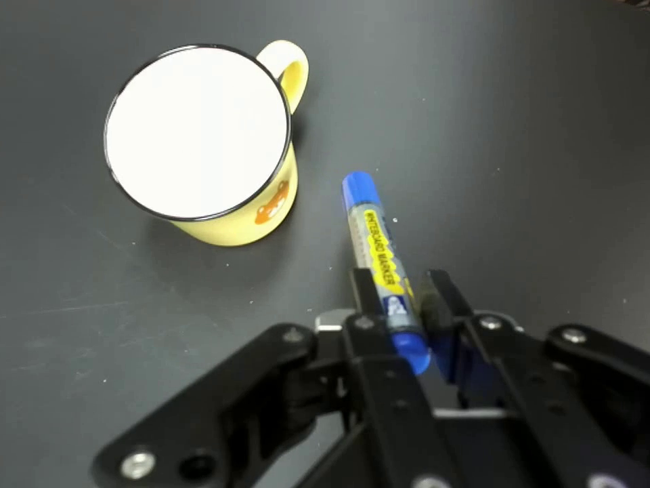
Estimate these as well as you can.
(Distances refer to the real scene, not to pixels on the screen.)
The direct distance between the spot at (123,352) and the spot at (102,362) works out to 15mm.
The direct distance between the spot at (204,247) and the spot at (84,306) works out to 85mm.
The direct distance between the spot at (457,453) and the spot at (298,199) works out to 250mm.
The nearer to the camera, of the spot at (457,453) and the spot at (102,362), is the spot at (457,453).
